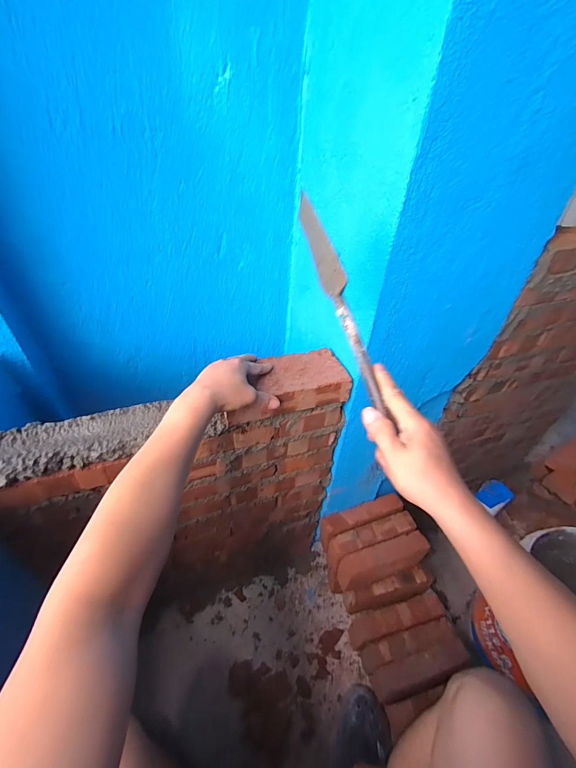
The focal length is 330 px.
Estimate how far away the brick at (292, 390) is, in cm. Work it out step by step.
Endpoints: (226, 413), (351, 389)
Physical span ≈ 22.2 cm
Apparent span = √((351 - 226)² + (413 - 389)²) = 127 px
Distance from the camera = focal length × physical span / apparent span = 330 × 22.2 / 127 = 57.7 cm
